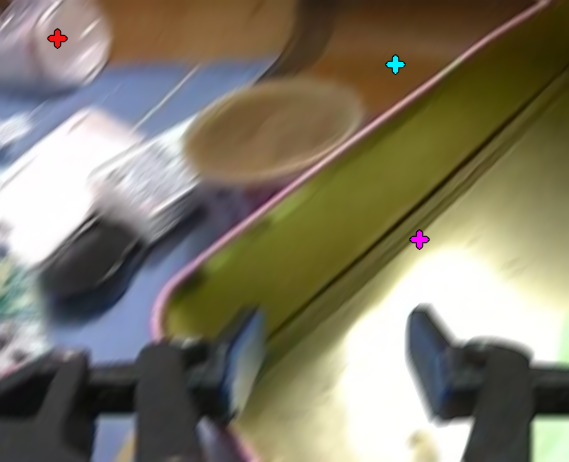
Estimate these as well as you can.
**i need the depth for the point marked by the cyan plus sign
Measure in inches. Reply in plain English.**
From the lens, the point marked by the cyan plus sign is about 14.4 inches away.

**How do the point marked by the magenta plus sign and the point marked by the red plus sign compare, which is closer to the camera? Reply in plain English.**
Comparing how far the point marked by the magenta plus sign and the point marked by the red plus sign are from the camera, the nearer is the point marked by the magenta plus sign.

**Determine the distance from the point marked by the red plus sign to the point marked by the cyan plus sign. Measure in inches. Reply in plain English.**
The distance of the point marked by the red plus sign from the point marked by the cyan plus sign is about 12.4 inches.

